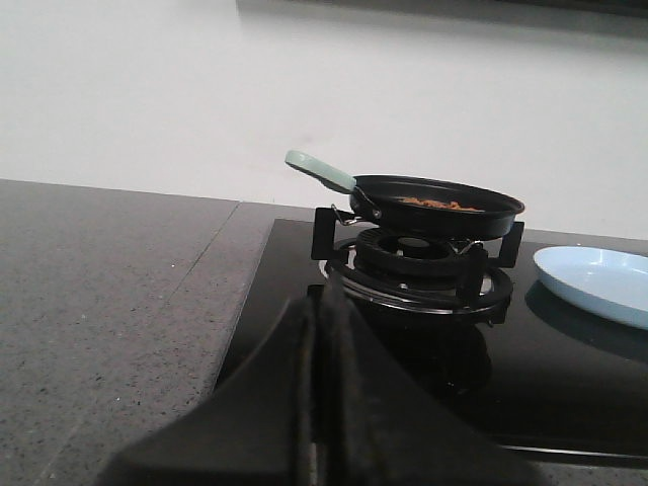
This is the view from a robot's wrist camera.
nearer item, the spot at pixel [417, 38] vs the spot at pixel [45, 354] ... The spot at pixel [45, 354].
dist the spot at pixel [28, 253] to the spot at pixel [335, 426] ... 482 millimeters.
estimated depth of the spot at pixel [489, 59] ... 691 millimeters.
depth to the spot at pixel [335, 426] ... 77 millimeters.
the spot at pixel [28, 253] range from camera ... 470 millimeters.
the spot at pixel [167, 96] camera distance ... 699 millimeters.
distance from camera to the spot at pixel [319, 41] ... 681 millimeters.
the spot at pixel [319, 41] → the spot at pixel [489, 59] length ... 236 millimeters.
